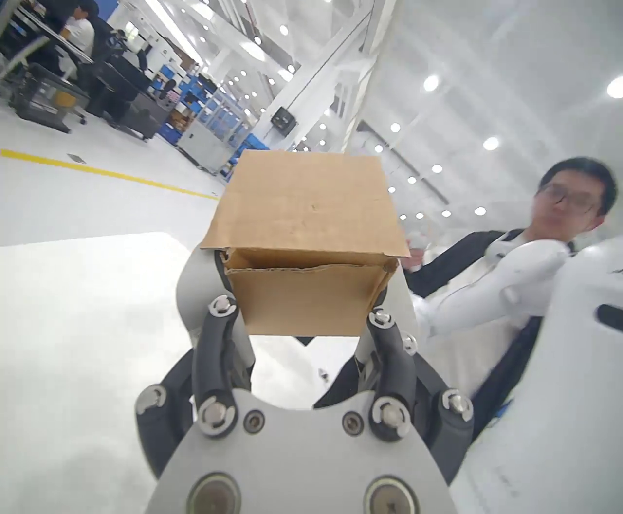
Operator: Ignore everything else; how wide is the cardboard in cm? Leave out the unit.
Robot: 8.5
